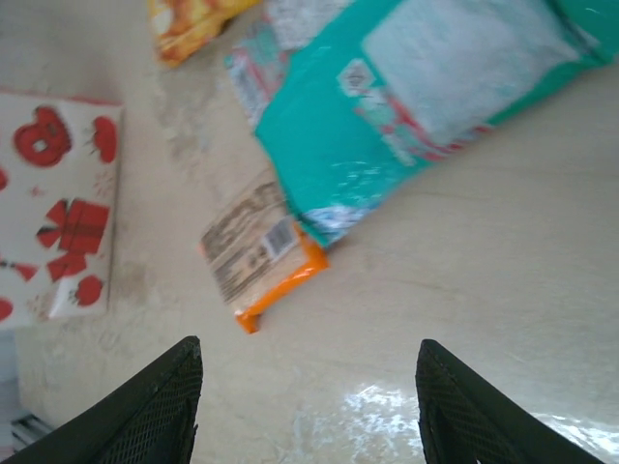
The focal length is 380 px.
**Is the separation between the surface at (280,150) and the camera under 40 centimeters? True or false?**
true

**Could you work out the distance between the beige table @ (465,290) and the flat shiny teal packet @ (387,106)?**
8.9 centimeters

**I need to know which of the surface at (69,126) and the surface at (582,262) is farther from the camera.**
the surface at (69,126)

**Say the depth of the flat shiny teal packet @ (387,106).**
15.6 centimeters

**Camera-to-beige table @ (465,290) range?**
17.3 centimeters

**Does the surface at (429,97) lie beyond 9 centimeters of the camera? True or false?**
true

